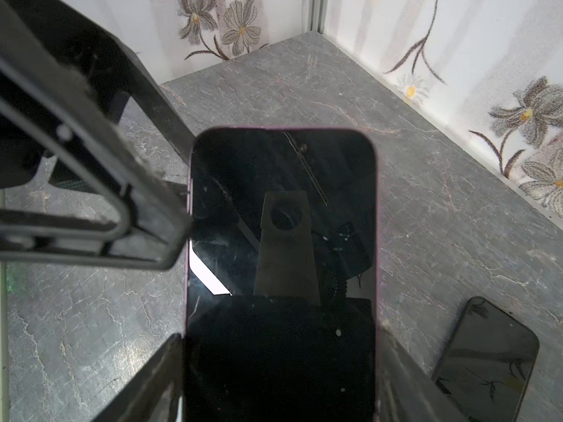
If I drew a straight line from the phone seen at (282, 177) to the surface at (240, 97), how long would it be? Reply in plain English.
0.470 meters
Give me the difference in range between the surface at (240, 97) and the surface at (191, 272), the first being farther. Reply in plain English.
The surface at (240, 97) is 0.420 meters farther back.
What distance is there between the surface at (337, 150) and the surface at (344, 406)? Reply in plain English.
approx 0.083 meters
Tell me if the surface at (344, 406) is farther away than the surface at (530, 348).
No.
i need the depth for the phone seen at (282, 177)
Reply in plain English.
Around 0.096 meters.
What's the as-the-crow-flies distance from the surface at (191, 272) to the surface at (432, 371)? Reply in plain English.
About 0.317 meters, straight-line.
